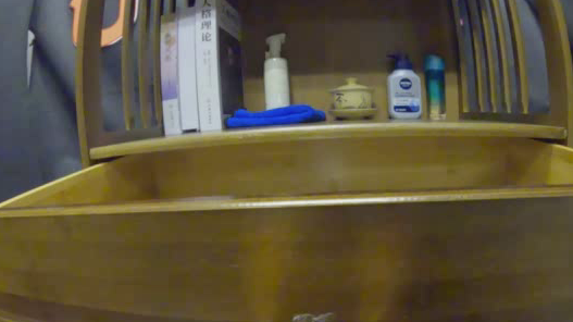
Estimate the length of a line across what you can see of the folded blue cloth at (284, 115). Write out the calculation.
True size ~ 15.6 cm
Opposite edges: (226, 120), (324, 112)
Size in pixels = sqrt((324 - 226)**2 + (120 - 112)**2) = 98 px
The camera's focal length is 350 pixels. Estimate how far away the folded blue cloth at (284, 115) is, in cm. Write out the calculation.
Depth = focal length * true size / size in pixels = 350 * 15.6 / 98 = 55.7 cm
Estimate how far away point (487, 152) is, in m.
0.332
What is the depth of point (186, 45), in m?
0.470
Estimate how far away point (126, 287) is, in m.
0.148
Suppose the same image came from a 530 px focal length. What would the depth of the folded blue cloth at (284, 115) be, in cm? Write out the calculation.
Depth = focal length * true size / size in pixels = 530 * 15.6 / 98 = 84.4 cm
